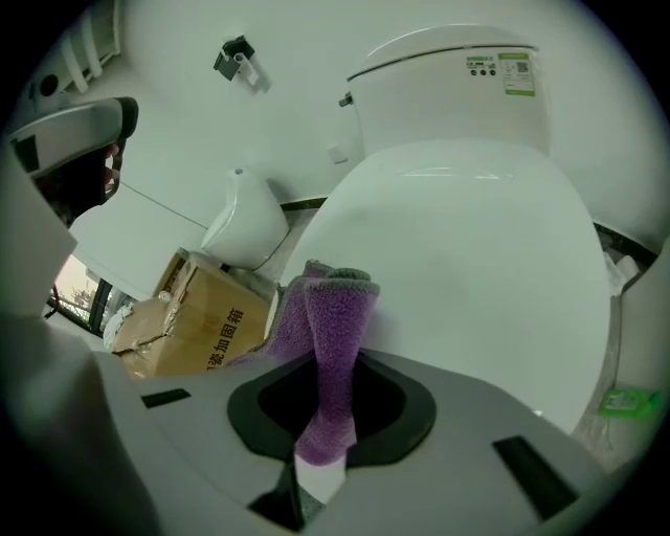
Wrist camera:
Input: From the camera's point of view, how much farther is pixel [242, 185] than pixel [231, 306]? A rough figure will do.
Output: Behind pixel [231, 306], at a greater camera distance, sits pixel [242, 185], by 248 mm.
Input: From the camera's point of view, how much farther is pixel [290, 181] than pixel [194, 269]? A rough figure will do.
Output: Behind pixel [194, 269], at a greater camera distance, sits pixel [290, 181], by 577 mm.
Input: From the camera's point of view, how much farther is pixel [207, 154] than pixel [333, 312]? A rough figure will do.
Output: Behind pixel [333, 312], at a greater camera distance, sits pixel [207, 154], by 915 mm.
